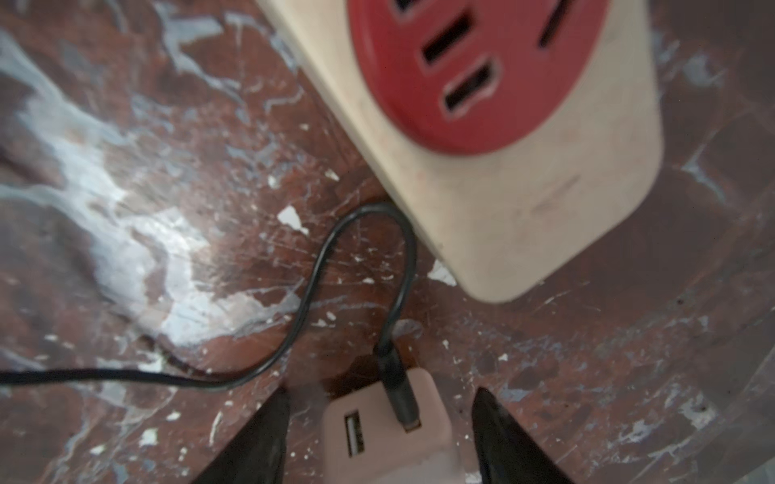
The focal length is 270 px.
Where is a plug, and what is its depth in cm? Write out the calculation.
Location: (372, 452)
Edge pixels: (322, 426), (451, 426)
Size in the image = 451 − 322 = 129 px
Actual size ≈ 4.1 cm
Distance from the camera = focal length × actual size / size in the image = 270 × 4.1 / 129 = 8.6 cm
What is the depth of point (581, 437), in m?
0.16
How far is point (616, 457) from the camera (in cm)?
17.8
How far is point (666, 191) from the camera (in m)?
0.10
